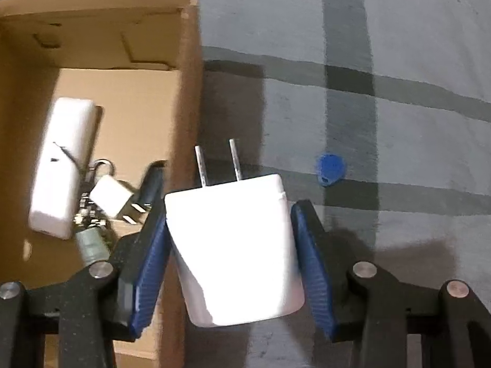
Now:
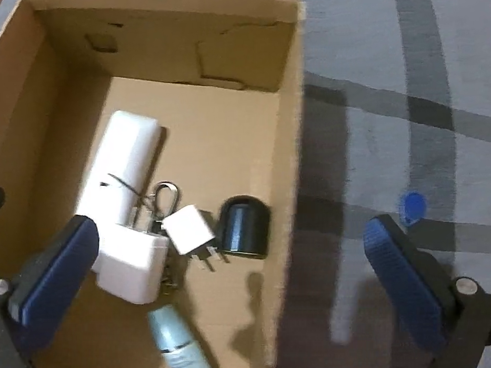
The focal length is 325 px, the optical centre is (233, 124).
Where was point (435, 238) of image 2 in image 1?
[356, 197]
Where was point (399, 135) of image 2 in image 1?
[315, 102]
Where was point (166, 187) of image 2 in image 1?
[105, 159]
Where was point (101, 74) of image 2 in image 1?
[51, 67]
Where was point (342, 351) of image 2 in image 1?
hidden
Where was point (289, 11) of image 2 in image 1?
out of view
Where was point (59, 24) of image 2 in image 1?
[10, 28]
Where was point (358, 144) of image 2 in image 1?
[273, 112]
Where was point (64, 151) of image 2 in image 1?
[23, 136]
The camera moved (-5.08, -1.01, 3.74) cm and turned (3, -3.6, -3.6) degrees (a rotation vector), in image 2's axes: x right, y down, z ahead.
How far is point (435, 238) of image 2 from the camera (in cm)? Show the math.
Same point in image 1: (356, 197)
Lens distortion: too large to triangulate
Depth ≈ 23.3 cm
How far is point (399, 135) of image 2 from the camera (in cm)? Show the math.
Same point in image 1: (315, 102)
Lens distortion: too large to triangulate
Depth ≈ 27.1 cm
